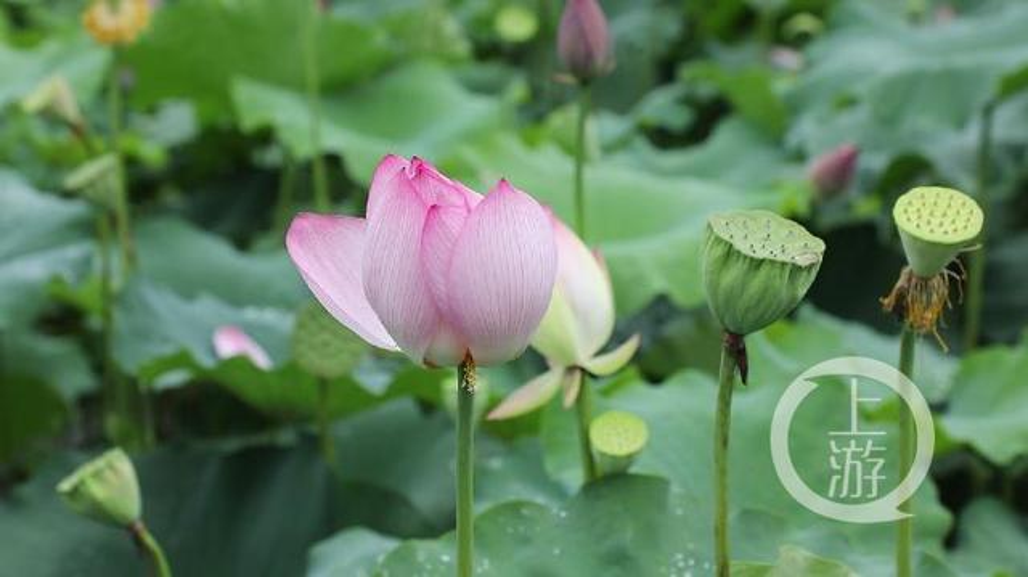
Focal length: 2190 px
Along its longest axis, the pink lotus flower at pixel (431, 265) measures 0.17 meters.
The physical width of the green lotus seed pod at pixel (757, 267) comes out to 0.08 meters.
In this image, the depth of the pink lotus flower at pixel (431, 265) is roughly 1.40 meters.
